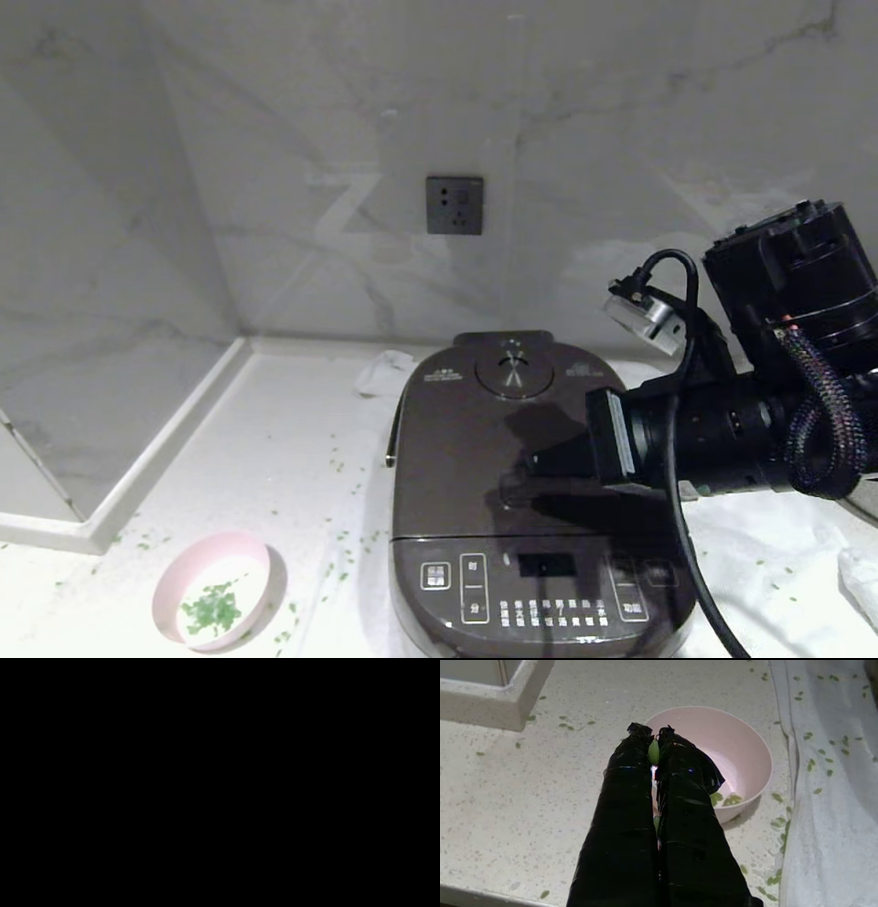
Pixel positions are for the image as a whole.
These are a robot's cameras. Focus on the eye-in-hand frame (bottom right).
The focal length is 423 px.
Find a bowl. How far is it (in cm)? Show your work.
Pixel: (742, 747)
Edges: (686, 706), (757, 802)
Size in pixels = sqrt((757 - 686)^2 + (802 - 706)^2) = 119 px
Physical size: about 10.8 cm
Depth = focal length * physical size / size in pixels = 423 * 10.8 / 119 = 38.4 cm
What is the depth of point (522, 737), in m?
0.422
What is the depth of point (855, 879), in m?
0.334
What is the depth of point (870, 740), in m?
0.438
